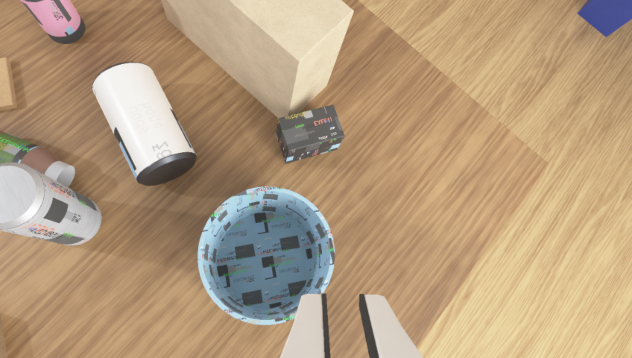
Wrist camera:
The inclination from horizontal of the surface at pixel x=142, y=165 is 34°.
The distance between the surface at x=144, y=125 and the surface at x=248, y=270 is 0.187 meters.
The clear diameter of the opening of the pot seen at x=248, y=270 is 0.116 meters.
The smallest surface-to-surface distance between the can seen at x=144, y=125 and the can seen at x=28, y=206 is 0.050 meters.
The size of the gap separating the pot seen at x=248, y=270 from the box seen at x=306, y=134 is 0.055 meters.
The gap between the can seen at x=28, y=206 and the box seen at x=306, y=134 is 0.209 meters.
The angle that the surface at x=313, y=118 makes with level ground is 0°.
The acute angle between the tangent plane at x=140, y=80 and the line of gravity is 59°.
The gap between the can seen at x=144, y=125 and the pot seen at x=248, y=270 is 0.071 meters.
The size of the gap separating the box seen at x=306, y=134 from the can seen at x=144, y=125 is 0.096 meters.
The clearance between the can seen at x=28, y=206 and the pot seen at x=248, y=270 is 0.119 meters.
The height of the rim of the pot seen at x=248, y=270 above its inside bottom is 0.091 meters.
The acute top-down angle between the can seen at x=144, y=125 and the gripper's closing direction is 60°.
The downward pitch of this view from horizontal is 73°.
